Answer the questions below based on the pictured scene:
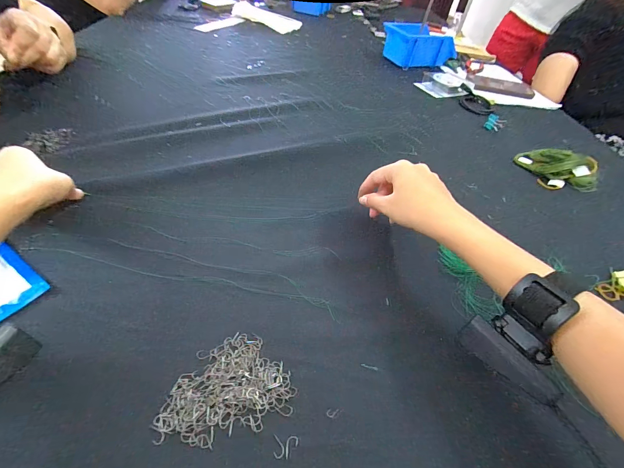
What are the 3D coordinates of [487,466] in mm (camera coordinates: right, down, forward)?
(132, 175, 223)

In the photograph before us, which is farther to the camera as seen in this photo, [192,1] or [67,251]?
[192,1]

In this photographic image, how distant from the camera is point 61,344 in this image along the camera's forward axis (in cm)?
23.1

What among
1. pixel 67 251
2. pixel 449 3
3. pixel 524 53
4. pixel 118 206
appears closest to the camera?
pixel 67 251

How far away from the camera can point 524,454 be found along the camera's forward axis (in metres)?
0.214

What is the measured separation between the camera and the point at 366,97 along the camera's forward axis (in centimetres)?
62.7

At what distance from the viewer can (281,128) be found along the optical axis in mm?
494

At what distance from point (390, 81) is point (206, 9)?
2.239ft

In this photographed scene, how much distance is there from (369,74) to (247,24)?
44.2 centimetres

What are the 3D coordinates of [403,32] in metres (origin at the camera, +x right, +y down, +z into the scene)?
(0.231, -0.509, 0.747)

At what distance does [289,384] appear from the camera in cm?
23.4

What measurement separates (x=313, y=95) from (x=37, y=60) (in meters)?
0.427

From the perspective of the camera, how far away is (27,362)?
0.684 feet

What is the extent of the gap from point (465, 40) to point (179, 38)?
0.915m

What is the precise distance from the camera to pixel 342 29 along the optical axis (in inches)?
38.76

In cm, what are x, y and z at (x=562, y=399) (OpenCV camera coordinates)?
(17.3, 11.4, 20.5)

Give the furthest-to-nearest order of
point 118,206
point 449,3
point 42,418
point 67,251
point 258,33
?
point 449,3 > point 258,33 > point 118,206 > point 67,251 > point 42,418

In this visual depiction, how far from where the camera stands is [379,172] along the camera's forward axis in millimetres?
328

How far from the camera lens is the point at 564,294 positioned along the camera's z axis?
19.7 centimetres

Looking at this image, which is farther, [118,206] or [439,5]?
[439,5]

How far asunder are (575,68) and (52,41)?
1065 mm

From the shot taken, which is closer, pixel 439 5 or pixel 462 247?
pixel 462 247
